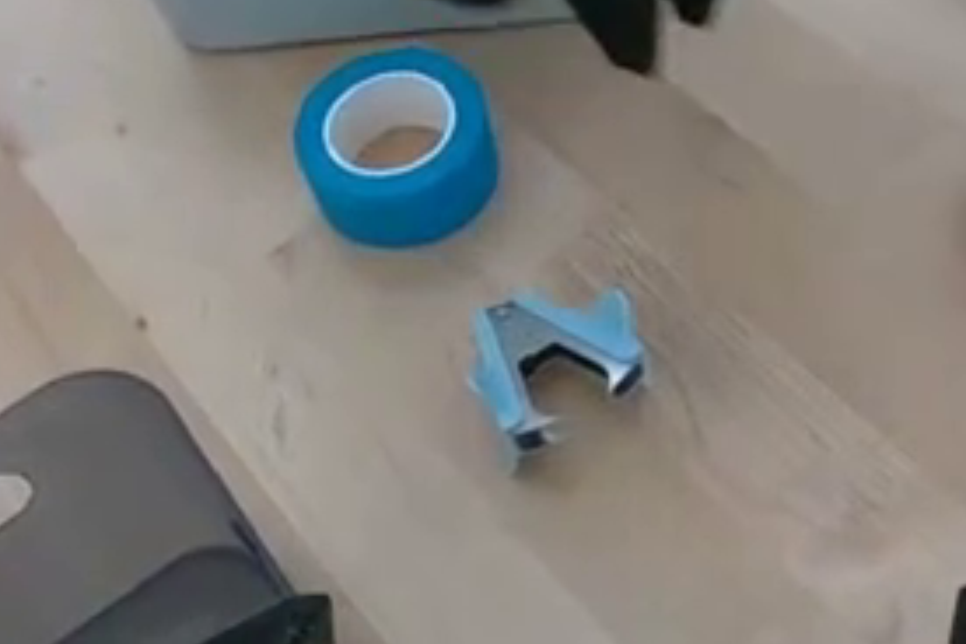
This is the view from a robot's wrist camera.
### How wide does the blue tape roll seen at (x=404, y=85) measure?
About 6.0 cm.

